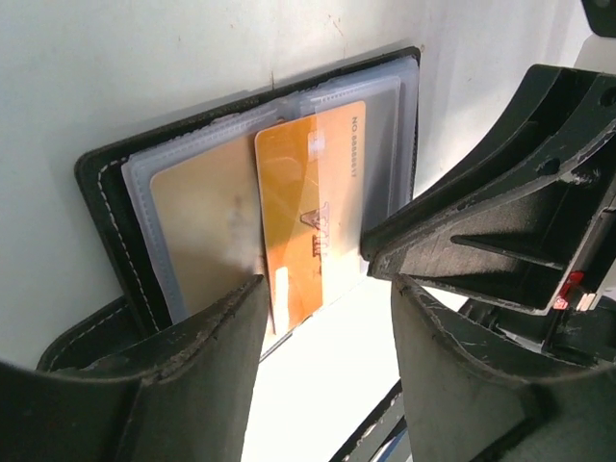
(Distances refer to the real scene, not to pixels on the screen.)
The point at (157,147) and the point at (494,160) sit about 14 centimeters from each other.
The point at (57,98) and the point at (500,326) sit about 52 centimeters from each other.
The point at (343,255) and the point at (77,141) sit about 12 centimeters from each other.
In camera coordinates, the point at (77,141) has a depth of 10 centimeters.
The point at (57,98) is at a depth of 9 centimeters.
